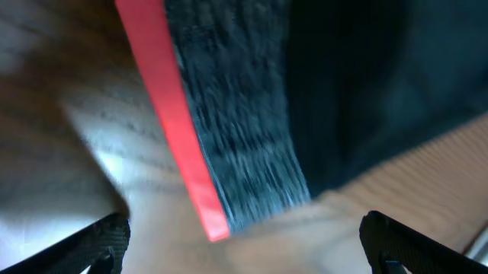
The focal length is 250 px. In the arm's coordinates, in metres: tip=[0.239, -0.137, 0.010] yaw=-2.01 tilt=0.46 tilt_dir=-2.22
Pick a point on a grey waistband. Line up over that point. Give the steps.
Grey waistband: pixel (244, 137)
Spot straight below the gripper: (223, 190)
Offset right in the image ~ 0.010 m
Offset up in the image ~ 0.025 m
Image right, in the arm's axes = (cos(yaw), sin(yaw)) = (cos(-2.01), sin(-2.01)) = (-0.425, -0.905)
Image up, in the arm's axes = (-sin(yaw), cos(yaw)) = (0.905, -0.425)
Move = offset right * image right + offset up * image up = 0.010 * (-0.425, -0.905) + 0.025 * (0.905, -0.425) = (0.018, -0.020) m
Goal = tip + move = (0.239, -0.137) + (0.018, -0.020) = (0.257, -0.157) m
Length of the move = sqrt(0.018**2 + (-0.020)**2) = 0.027 m
Lined up already (within 0.02 m)? 0.027 >= 0.02, so no
